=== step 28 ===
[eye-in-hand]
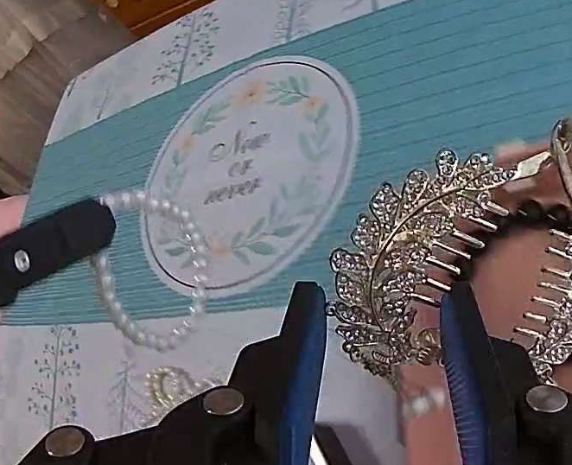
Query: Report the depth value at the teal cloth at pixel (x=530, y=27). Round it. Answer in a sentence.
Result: From the viewpoint of this photo, the teal cloth at pixel (x=530, y=27) is 31 centimeters away.
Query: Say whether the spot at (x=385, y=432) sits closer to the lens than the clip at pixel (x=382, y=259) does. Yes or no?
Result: no
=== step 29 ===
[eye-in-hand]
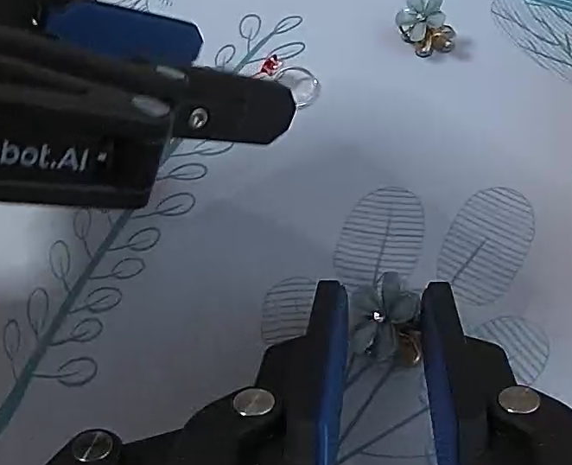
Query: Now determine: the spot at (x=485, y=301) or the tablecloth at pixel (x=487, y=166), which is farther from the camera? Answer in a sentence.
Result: Comparing how far the spot at (x=485, y=301) and the tablecloth at pixel (x=487, y=166) are from the camera, the farther is the tablecloth at pixel (x=487, y=166).
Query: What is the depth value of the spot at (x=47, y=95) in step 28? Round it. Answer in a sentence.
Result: The distance from the camera to the spot at (x=47, y=95) in step 28 is 142 centimeters.
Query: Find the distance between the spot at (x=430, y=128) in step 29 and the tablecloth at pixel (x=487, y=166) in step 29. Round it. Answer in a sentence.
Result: The distance from the spot at (x=430, y=128) in step 29 to the tablecloth at pixel (x=487, y=166) in step 29 is 2 centimeters.
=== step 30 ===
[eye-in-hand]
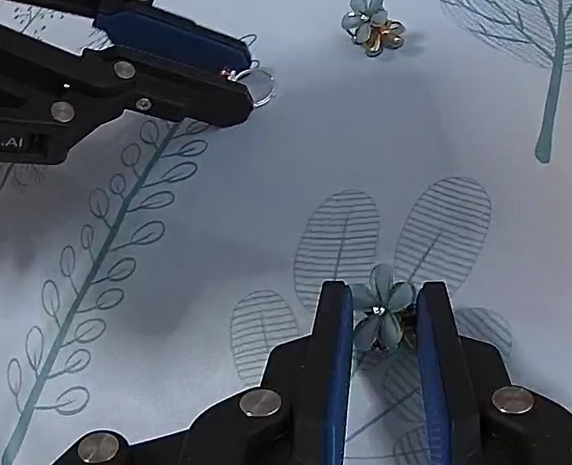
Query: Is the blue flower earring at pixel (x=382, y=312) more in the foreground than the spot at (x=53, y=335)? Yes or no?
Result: yes
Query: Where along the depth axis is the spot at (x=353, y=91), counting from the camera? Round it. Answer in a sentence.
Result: Along the camera's viewing axis, the spot at (x=353, y=91) is 18 centimeters out.
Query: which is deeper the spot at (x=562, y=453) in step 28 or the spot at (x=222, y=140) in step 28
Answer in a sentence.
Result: As for the spot at (x=562, y=453) in step 28 and the spot at (x=222, y=140) in step 28, the farther away is the spot at (x=222, y=140) in step 28.
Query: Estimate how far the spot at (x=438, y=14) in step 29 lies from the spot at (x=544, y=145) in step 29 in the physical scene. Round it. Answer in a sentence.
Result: distance from the spot at (x=544, y=145) in step 29 to the spot at (x=438, y=14) in step 29 is roughly 6 centimeters
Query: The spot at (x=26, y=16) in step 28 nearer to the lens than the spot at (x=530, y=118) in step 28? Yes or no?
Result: no
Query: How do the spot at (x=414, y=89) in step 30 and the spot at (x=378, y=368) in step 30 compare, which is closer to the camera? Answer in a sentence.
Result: The nearer to the camera, of the spot at (x=414, y=89) in step 30 and the spot at (x=378, y=368) in step 30, is the spot at (x=378, y=368) in step 30.
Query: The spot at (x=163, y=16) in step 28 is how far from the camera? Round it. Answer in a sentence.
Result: The depth of the spot at (x=163, y=16) in step 28 is 121 centimeters.
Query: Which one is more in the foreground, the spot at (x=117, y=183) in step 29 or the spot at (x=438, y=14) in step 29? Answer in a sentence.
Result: Between the spot at (x=438, y=14) in step 29 and the spot at (x=117, y=183) in step 29, the nearer to the camera turns out to be the spot at (x=117, y=183) in step 29.
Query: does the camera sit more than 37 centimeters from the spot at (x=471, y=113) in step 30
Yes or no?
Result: no
